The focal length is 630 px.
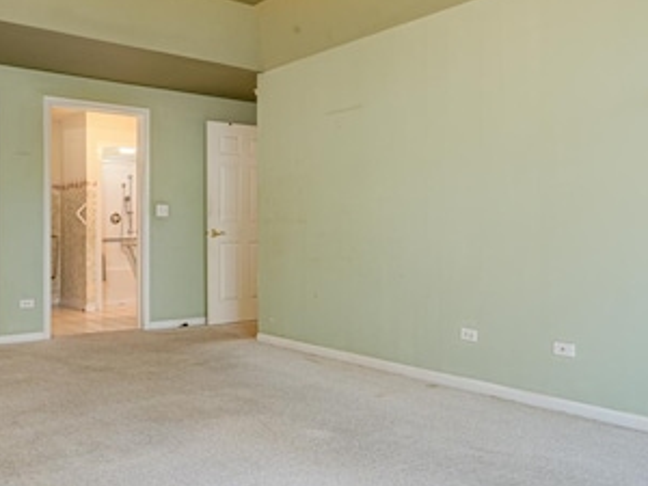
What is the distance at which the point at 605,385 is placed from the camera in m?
3.55

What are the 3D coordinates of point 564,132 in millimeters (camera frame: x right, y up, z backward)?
(1365, 633, -3684)

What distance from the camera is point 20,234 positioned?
5688mm

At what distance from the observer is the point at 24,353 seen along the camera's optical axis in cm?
513

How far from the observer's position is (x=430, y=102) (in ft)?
14.4

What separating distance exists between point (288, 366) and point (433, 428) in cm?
169

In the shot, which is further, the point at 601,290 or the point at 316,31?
the point at 316,31

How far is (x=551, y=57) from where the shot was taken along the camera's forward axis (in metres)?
3.73

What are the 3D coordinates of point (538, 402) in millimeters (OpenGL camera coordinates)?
(1251, -932, -3831)

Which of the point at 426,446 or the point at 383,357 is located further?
the point at 383,357

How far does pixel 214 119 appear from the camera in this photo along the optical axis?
6899 mm

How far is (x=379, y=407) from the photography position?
12.4 ft

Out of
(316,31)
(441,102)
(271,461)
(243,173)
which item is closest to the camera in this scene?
(271,461)

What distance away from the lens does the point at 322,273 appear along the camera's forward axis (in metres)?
5.26

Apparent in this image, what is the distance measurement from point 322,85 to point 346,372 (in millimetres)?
2315

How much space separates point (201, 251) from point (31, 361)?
7.81 feet

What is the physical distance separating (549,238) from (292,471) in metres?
2.04

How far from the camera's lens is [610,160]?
3497 mm

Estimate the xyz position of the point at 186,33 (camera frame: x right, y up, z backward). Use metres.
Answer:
(-1.16, 1.76, -5.22)

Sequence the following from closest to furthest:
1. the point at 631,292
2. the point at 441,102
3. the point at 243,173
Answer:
the point at 631,292, the point at 441,102, the point at 243,173

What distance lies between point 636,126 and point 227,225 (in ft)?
14.6

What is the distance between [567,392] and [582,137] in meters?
1.44

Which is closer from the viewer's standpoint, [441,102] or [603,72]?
[603,72]
